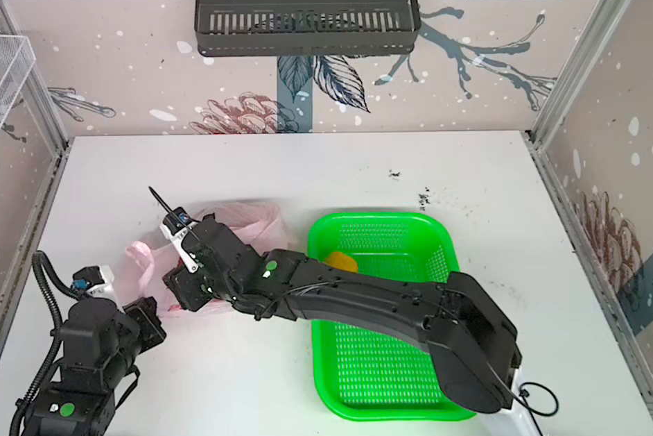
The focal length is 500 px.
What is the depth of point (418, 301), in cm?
53.3
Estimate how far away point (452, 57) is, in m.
1.142
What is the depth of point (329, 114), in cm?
125.2
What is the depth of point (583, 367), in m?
0.892
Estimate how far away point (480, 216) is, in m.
1.091
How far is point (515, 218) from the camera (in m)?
1.088
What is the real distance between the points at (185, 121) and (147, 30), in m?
0.258
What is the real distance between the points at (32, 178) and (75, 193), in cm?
12.5
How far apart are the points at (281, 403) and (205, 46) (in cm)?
66.1
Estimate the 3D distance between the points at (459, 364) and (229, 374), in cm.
51.4
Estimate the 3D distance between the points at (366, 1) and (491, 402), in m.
0.729
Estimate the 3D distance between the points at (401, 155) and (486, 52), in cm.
29.5
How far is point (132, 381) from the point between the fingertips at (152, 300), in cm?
16.3
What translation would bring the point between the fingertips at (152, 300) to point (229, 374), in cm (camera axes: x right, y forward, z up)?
11.6, 8.7, -15.3
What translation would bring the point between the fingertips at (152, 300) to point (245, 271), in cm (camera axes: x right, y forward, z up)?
15.9, -15.1, 7.4
